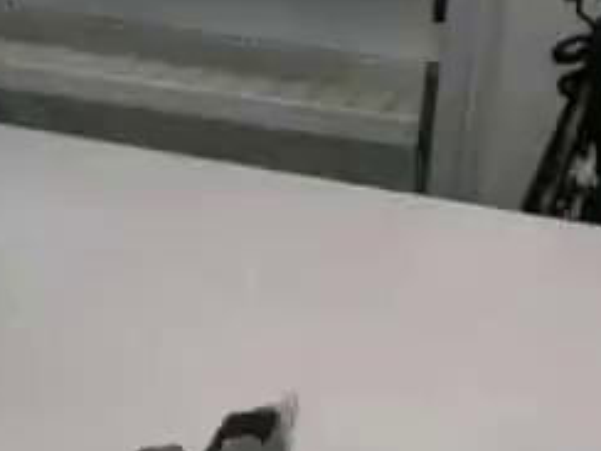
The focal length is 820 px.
From the camera, how far is the point at (198, 422) (inches)? Tell me briefly.

Its depth is about 14.0 inches.

Depth check: which is nearer the camera, the point at (486, 97) or the point at (424, 139)? Tell me briefly.

The point at (424, 139), I think.

From where this photo was taken, how far away is the point at (77, 65) (inches)? Tell me briefly.

50.2 inches from the camera.

how far behind the point at (153, 402), depth-wise, is the point at (516, 77) (inches)? Tell me briefly.

About 45.4 inches further away.

Estimate depth: the point at (299, 250). Answer in inches. Tell me briefly.

20.9 inches.

Estimate, in the real 3D scene, the distance from the point at (153, 402) to the point at (198, 422). Answer in inches. Tell me briefly.

It's about 0.9 inches.

Length of the straight line joining the point at (516, 77) and the point at (486, 97) (inches)? Tell me briefly.

Roughly 2.7 inches in a straight line.

The point at (299, 250) is how far from the point at (424, 139) (inches)? Tell me briefly.

I'd say 20.3 inches.

